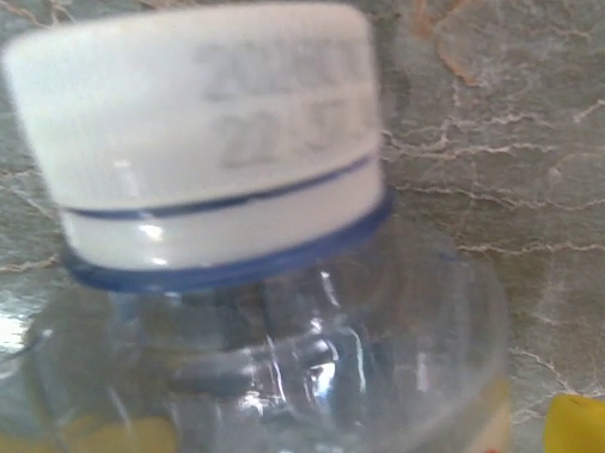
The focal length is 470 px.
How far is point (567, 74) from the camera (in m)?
0.08
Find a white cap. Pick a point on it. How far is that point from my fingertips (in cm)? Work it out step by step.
Where the fingertips would meet: pixel (360, 415), depth ≈ 9.3 cm
White cap: pixel (236, 111), depth ≈ 6.6 cm
Ahead = object depth − fingertip depth = 6.6 − 9.3 = -2.7 cm
Right of the fingertips ≈ -1.8 cm
Down from the fingertips ≈ -5.3 cm
Distance = √(ahead² + right² + down²) = √((-2.7)² + (-1.8)² + (-5.3)²) = 6.2 cm
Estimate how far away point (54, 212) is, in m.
0.07
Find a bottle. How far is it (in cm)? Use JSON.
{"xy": [273, 354], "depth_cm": 8.3}
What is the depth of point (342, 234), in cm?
7.8
